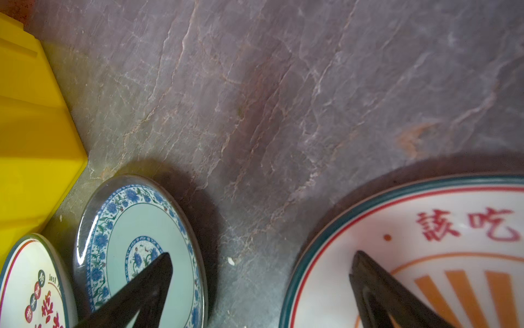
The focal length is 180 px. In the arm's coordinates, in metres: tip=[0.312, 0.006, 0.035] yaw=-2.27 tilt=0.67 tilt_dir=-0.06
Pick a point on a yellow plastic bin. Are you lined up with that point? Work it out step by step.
Yellow plastic bin: pixel (42, 153)
Spot straight below the gripper: (273, 246)
Gap right in the picture ≈ -0.208 m
Gap up in the picture ≈ 0.061 m
Picture right, in the arm's axes = (cos(yaw), sin(yaw)) = (cos(-2.27), sin(-2.27)) = (-0.644, -0.765)
Picture up, in the arm's axes = (-sin(yaw), cos(yaw)) = (0.765, -0.644)
Move = gap right × picture right + gap up × picture up = -0.208 × (-0.644, -0.765) + 0.061 × (0.765, -0.644) = (0.181, 0.120) m
New position = tip + move = (0.312, 0.006) + (0.181, 0.120) = (0.493, 0.126) m
Distance to move = √(0.181² + 0.120²) = 0.217 m
Lined up (within 0.02 m)? 0.217 ≥ 0.02, so no
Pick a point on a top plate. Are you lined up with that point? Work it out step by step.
Top plate: pixel (441, 231)
Spot straight below the gripper: (273, 246)
Gap right in the picture ≈ 0.080 m
Gap up in the picture ≈ 0.019 m
Picture right, in the arm's axes = (cos(yaw), sin(yaw)) = (cos(-2.27), sin(-2.27)) = (-0.644, -0.765)
Picture up, in the arm's axes = (-sin(yaw), cos(yaw)) = (0.765, -0.644)
Move = gap right × picture right + gap up × picture up = 0.080 × (-0.644, -0.765) + 0.019 × (0.765, -0.644) = (-0.037, -0.073) m
New position = tip + move = (0.312, 0.006) + (-0.037, -0.073) = (0.275, -0.067) m
Distance to move = √((-0.037)² + (-0.073)²) = 0.082 m
Lined up (within 0.02 m)? 0.082 ≥ 0.02, so no
